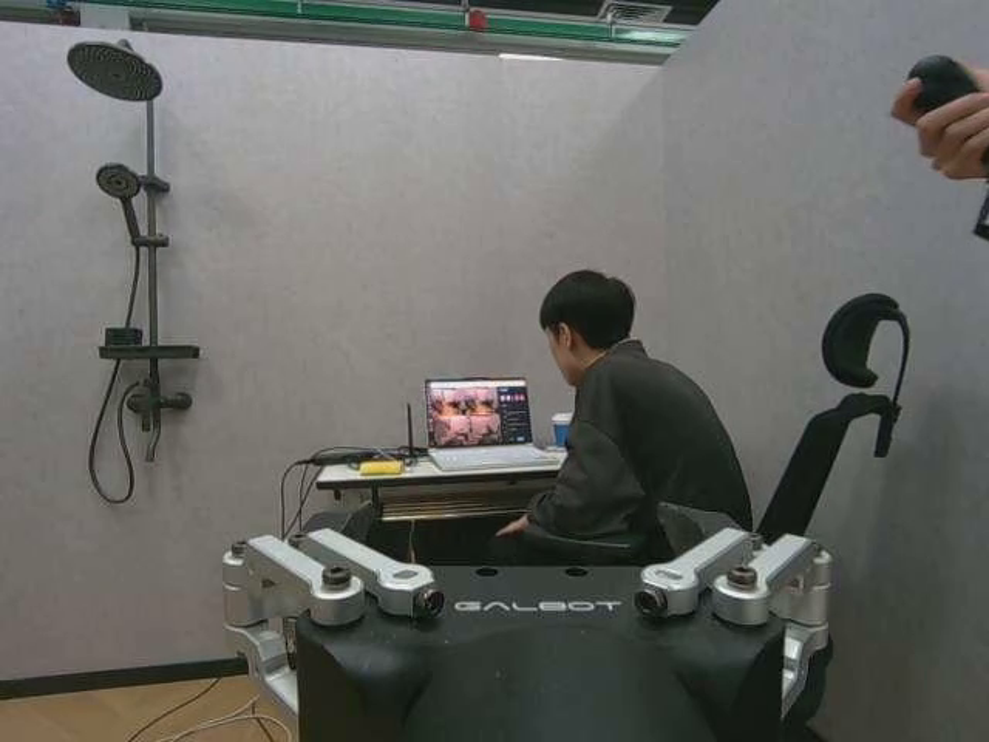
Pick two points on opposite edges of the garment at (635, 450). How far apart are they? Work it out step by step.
Real size ≈ 40.2 cm
Endpoints: (629, 340), (641, 532)
Size in the image = √((641 - 629)² + (532 - 340)²) = 192 px
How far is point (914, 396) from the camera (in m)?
1.250
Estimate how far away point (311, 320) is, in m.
2.098
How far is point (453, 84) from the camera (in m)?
2.183
